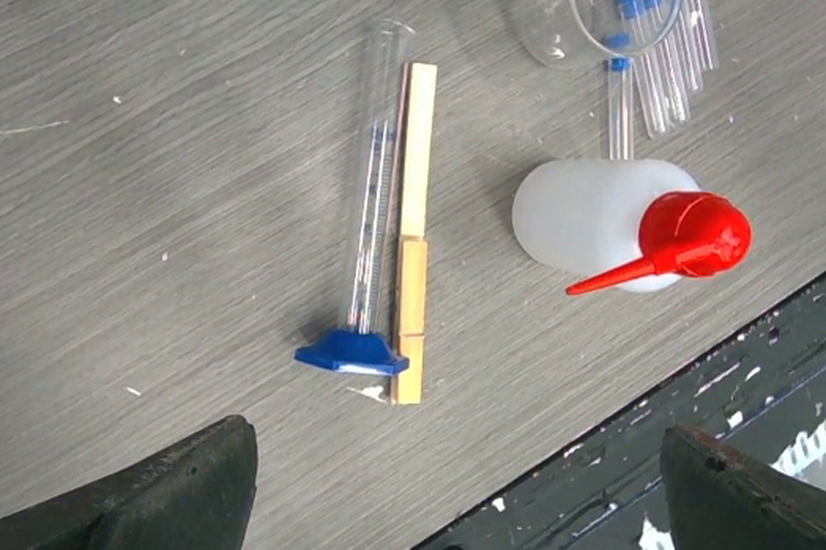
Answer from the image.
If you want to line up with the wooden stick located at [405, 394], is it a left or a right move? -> The wooden stick located at [405, 394]? left.
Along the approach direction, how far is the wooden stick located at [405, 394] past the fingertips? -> The wooden stick located at [405, 394]: 135mm.
